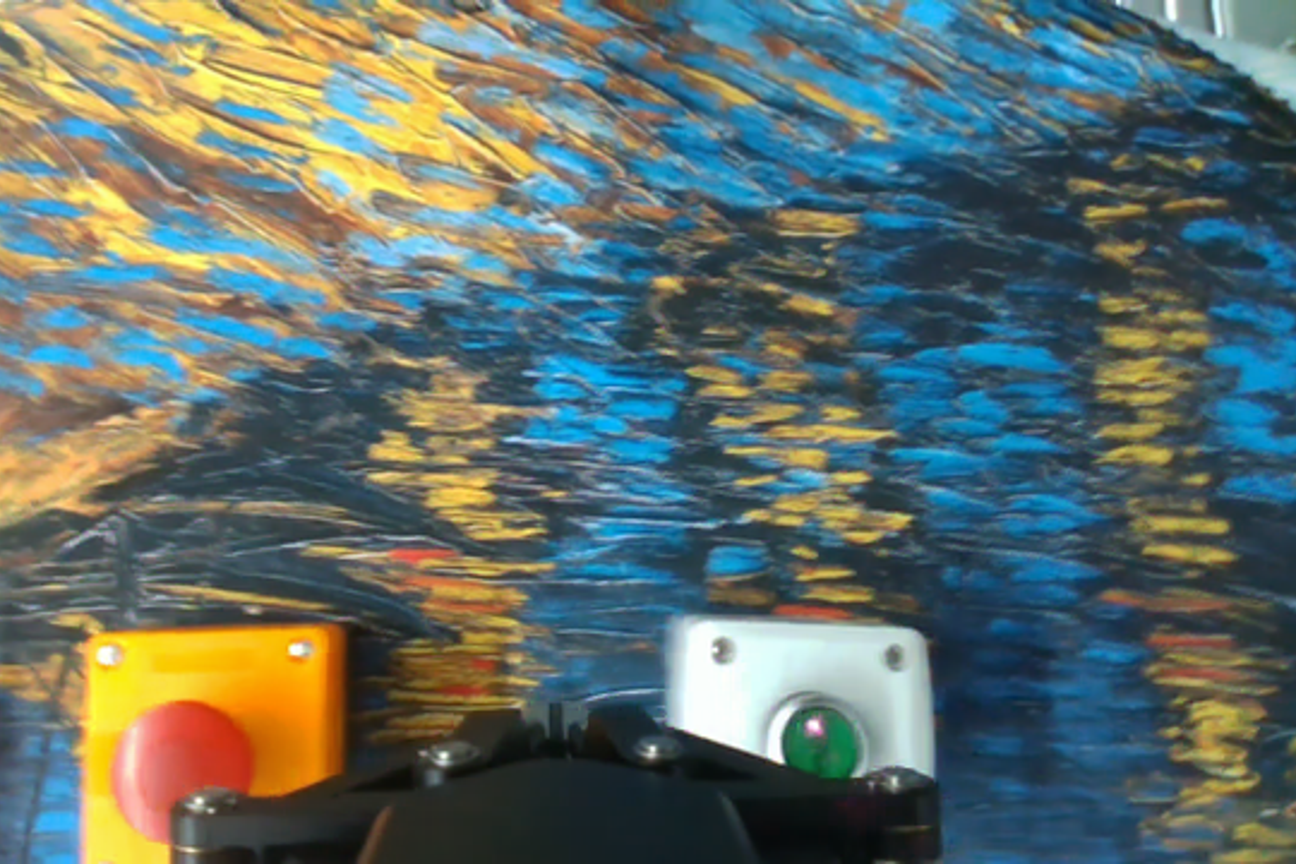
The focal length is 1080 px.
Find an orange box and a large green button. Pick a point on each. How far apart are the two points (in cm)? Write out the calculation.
Orange box: at (262, 673), depth ≈ 33.3 cm
Large green button: at (822, 752), depth ≈ 31.9 cm
Offset in the image plane ≈ 16.9 cm
Depth offset = 33.3 − 31.9 = 1.4 cm
Total distance = √(offset in the image plane² + depth offset²) = √(16.9² + 1.4²) = 17.0 cm
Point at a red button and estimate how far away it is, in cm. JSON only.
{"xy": [188, 752], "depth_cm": 30.7}
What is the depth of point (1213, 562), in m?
0.41
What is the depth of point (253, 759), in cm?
32.6
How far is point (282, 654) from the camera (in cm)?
33.6
